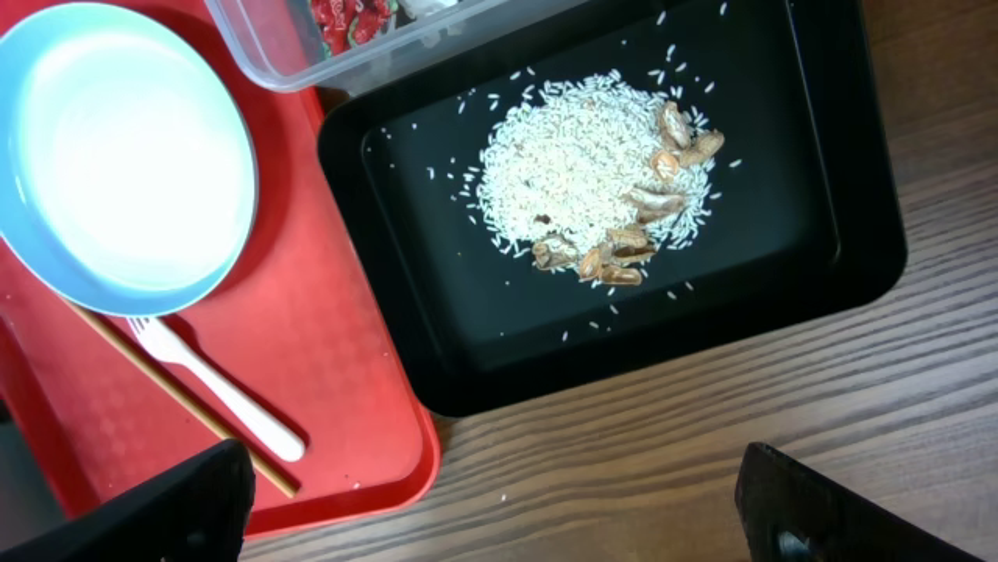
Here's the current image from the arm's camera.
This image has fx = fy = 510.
What's the sideways correction so the jaws line up with the black tray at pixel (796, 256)?

right 173 mm

how much up/down does the arm need to go, in the end effector's frame, to face the plate at pixel (130, 163) straight on

up 6 mm

Report the distance the plate at pixel (130, 163) lies ahead of the fingertips along the gripper's heading.

248 mm

How far left or right of the fingertips is the white fork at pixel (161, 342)?

left 227 mm

Depth to the black tray, please.

290 mm

how far ahead of the gripper tips is the white fork along its axis

219 mm

In the photo, does the plate at pixel (130, 163) appear to the left of the hand? Answer yes or no.

yes

